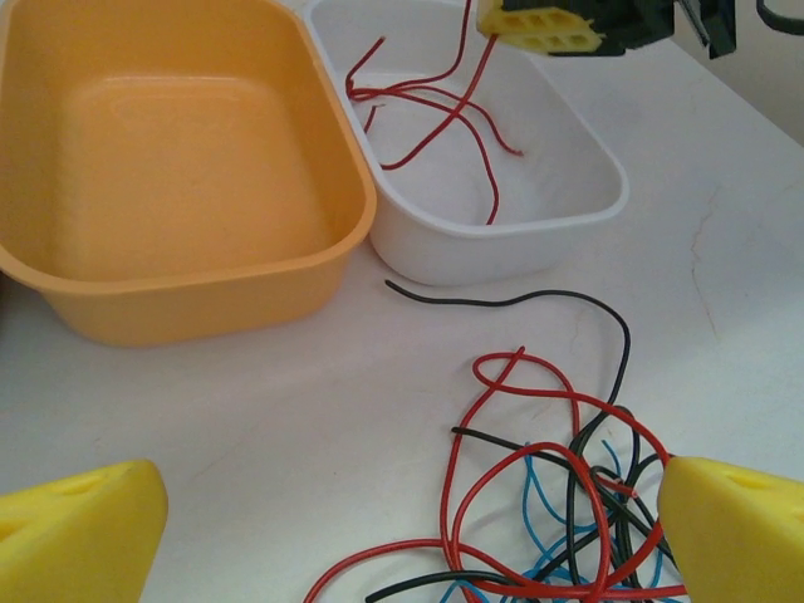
Q: In a straight line, how far is the white bin at <562, 189> from the fingertips? No need to be exact.
A: Distance from the claw tips to the white bin at <562, 189> is estimated at 0.30 m.
Q: How far is the orange bin at <189, 189> displaced sideways from the gripper fingers? No need to be exact.
A: The side-to-side move that centers the gripper on the orange bin at <189, 189> is 0.13 m to the left.
Q: Give me the depth of the orange bin at <189, 189>. No need to be exact.
A: The image puts the orange bin at <189, 189> at a depth of 0.30 m.
